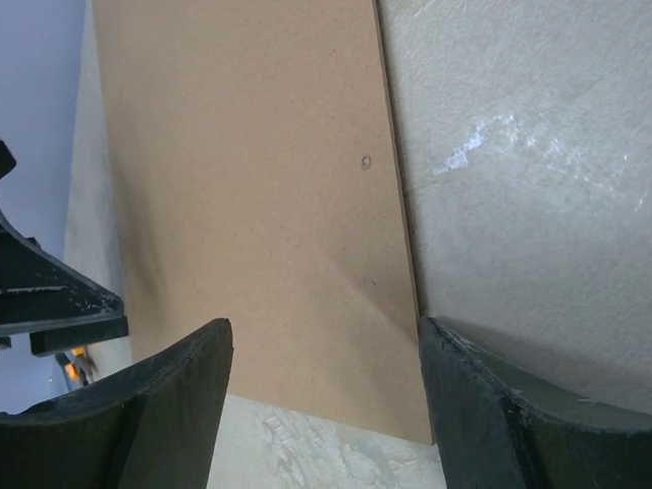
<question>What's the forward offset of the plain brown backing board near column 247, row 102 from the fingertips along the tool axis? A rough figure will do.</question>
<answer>12 centimetres.</answer>
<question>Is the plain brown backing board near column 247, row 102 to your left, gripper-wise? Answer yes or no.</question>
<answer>Yes.</answer>
